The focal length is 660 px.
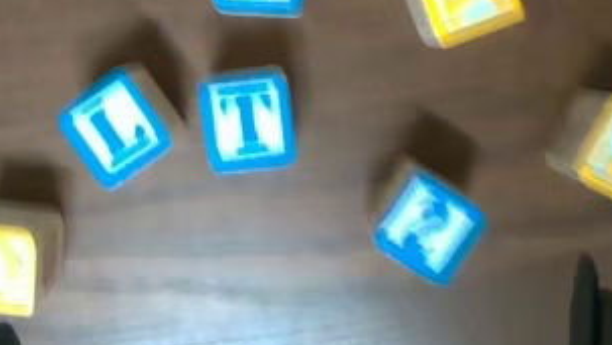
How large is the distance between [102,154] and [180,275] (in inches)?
2.61

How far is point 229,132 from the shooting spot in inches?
8.82

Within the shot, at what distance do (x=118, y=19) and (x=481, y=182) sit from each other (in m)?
0.154

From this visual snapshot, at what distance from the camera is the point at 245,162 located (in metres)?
0.226

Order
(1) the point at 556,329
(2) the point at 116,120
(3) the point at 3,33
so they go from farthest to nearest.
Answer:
(1) the point at 556,329, (3) the point at 3,33, (2) the point at 116,120

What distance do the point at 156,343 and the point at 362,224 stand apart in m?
0.098

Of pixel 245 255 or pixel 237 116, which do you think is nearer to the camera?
pixel 237 116

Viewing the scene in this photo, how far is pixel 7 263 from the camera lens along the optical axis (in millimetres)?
233

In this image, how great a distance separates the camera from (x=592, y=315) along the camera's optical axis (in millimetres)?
96

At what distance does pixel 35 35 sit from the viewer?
9.62 inches

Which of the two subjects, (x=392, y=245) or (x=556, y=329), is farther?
(x=556, y=329)

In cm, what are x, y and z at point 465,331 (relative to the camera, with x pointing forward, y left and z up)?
(27.4, -6.4, -6.4)

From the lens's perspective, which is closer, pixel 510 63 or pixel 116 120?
pixel 116 120

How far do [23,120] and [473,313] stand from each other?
0.195m

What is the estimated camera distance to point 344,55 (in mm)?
249

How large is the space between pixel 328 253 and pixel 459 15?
0.349 feet

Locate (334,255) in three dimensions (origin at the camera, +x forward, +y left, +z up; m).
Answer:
(0.266, -0.011, -0.033)

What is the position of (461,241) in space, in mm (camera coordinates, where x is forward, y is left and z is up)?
(234, -54, -24)

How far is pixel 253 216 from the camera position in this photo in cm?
26.2

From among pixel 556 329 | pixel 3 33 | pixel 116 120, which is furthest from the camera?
pixel 556 329

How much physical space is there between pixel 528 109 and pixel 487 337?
0.094 m

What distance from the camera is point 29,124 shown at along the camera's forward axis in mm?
252

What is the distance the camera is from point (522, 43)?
9.81 inches
